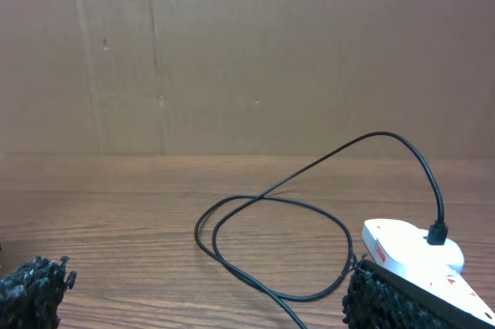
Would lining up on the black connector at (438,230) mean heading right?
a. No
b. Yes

b. Yes

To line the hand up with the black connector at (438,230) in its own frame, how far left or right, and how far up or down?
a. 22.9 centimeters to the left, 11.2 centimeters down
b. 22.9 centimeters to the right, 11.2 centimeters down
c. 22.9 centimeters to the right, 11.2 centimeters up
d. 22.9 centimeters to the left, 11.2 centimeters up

b. 22.9 centimeters to the right, 11.2 centimeters down

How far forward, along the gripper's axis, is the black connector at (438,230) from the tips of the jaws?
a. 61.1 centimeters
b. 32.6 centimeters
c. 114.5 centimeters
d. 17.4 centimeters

d. 17.4 centimeters

